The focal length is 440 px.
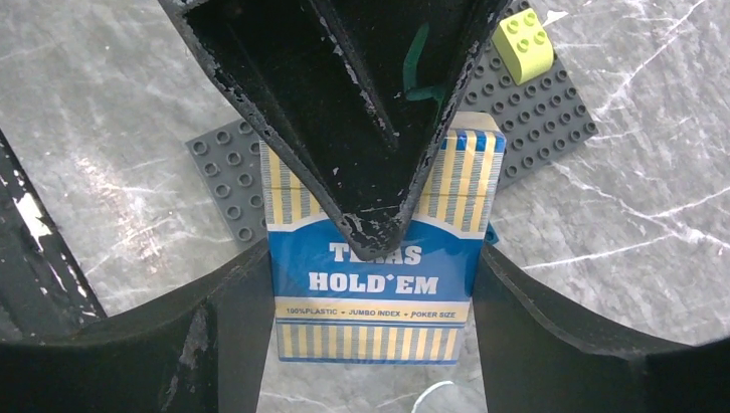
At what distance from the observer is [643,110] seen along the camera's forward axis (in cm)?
37.6

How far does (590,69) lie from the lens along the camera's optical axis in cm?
37.2

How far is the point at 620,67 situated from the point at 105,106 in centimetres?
42.0

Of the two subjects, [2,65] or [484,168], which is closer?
[484,168]

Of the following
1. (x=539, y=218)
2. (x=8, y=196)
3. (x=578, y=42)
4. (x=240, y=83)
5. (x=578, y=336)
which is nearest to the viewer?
(x=578, y=336)

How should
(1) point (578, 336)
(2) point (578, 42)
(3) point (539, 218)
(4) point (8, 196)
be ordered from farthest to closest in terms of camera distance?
(2) point (578, 42)
(3) point (539, 218)
(4) point (8, 196)
(1) point (578, 336)

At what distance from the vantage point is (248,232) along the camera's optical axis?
0.954 ft

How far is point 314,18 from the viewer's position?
84mm

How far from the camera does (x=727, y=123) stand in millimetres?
391

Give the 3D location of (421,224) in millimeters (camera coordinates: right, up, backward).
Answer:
(17, -5, -126)

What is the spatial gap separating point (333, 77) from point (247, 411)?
87 mm

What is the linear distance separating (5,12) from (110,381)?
0.35 m

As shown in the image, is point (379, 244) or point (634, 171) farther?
point (634, 171)

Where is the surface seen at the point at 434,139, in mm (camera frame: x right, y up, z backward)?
(17, 16, -104)

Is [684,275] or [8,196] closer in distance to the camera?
[8,196]

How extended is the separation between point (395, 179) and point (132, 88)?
0.27 meters

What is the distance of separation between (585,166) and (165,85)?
1.105 feet

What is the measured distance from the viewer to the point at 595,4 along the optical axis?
380 millimetres

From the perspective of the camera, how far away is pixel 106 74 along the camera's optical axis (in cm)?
30.8

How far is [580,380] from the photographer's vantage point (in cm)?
6.0

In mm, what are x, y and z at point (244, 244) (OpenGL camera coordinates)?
(-78, -25, -291)

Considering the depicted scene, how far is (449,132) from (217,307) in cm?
7.0

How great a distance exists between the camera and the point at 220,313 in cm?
9.6
